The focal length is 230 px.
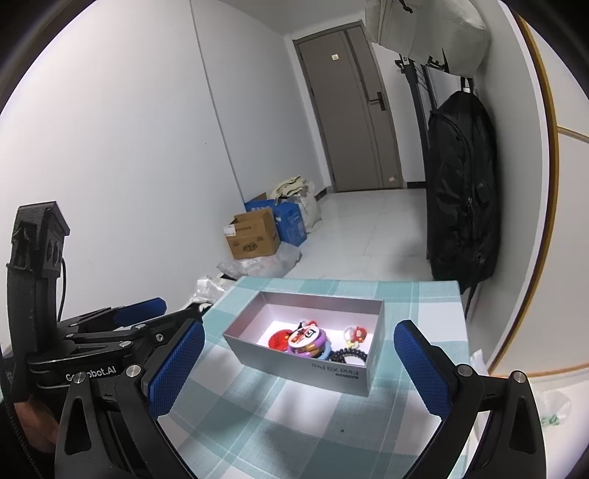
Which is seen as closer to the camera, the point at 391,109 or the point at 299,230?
the point at 299,230

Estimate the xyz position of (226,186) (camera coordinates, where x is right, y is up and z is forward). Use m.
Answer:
(-0.465, 0.434, 1.339)

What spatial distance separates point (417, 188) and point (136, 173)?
2490 mm

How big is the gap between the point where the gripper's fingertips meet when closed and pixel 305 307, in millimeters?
186

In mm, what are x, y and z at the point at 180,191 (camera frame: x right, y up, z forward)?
(-639, 339, 1052)

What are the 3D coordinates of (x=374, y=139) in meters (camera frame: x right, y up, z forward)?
(0.793, 1.242, 2.113)

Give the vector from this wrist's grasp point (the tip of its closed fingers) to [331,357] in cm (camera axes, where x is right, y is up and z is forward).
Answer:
(3.7, -8.6, 12.4)

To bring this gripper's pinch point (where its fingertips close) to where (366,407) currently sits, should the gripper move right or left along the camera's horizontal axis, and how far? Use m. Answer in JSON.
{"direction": "right", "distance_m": 0.068}

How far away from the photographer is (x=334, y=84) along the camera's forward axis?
76.40 inches

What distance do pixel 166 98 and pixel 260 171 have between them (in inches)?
35.75

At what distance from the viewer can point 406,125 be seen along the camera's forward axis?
1.863 metres

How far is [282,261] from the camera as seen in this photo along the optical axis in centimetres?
126.4

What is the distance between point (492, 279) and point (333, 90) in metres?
2.447

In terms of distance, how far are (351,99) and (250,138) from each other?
4.267ft

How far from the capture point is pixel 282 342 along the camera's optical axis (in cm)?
30.2

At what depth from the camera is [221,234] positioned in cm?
132.1

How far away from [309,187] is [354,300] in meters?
1.540

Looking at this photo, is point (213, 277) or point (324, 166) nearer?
point (213, 277)

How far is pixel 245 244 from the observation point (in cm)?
125.7

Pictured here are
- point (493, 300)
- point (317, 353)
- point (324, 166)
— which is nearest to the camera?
point (317, 353)

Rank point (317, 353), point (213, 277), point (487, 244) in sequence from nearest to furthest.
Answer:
point (317, 353) → point (487, 244) → point (213, 277)

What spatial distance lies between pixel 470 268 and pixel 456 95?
382 millimetres

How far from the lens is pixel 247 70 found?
135.1 cm

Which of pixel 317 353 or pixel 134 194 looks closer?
pixel 317 353

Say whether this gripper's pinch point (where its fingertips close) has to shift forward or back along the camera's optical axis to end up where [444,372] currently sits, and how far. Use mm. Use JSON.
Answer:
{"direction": "back", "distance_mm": 69}

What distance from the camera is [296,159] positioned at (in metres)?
2.069

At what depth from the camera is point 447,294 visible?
29.5cm
